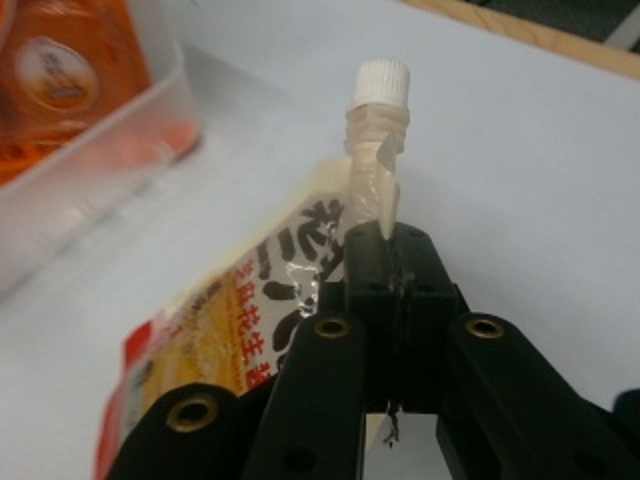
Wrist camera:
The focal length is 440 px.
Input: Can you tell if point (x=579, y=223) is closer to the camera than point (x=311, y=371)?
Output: no
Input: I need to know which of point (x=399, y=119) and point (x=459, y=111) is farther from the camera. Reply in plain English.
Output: Probably point (x=459, y=111).
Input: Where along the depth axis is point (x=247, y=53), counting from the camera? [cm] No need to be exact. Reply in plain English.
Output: The depth is 31 cm.
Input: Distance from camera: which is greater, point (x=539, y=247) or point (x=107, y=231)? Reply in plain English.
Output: Farther: point (x=107, y=231)
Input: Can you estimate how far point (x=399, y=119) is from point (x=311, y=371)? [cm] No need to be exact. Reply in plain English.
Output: Best guess: 7 cm.
